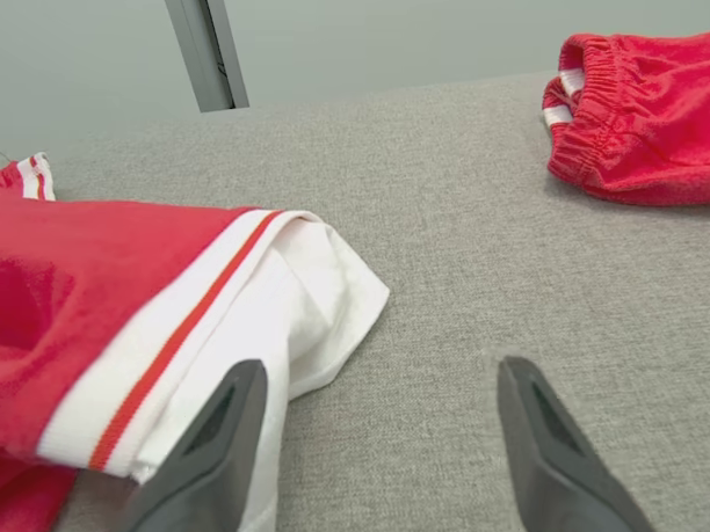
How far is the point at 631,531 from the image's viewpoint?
0.220ft

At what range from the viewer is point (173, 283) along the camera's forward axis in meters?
0.156

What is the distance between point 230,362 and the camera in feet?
0.458

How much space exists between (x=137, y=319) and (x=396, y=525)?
8.5 cm

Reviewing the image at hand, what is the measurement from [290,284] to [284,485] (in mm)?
57

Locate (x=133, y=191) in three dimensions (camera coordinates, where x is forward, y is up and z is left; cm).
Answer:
(29.5, 3.8, 11.3)

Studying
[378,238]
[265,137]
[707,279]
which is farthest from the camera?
[265,137]

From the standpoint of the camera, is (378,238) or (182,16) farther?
(182,16)

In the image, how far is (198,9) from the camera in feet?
2.166

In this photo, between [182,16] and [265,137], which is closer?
[265,137]

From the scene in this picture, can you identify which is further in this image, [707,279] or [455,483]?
[707,279]

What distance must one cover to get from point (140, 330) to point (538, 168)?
0.203 m

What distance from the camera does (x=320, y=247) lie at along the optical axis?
0.625 ft

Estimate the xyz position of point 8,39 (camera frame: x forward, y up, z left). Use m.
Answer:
(0.667, 0.263, 0.402)

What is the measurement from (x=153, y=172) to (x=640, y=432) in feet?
0.860

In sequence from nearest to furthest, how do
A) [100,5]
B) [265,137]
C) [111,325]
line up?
[111,325] < [265,137] < [100,5]

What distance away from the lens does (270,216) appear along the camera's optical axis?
18.6cm

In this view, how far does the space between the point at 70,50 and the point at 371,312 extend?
646 mm

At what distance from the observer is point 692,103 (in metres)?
0.238

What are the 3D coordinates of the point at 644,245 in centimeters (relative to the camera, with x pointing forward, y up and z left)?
(22.0, 0.8, -11.3)

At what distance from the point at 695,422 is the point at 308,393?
11.5cm

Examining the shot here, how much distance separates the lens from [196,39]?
2.210 feet

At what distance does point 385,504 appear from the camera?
0.497 ft
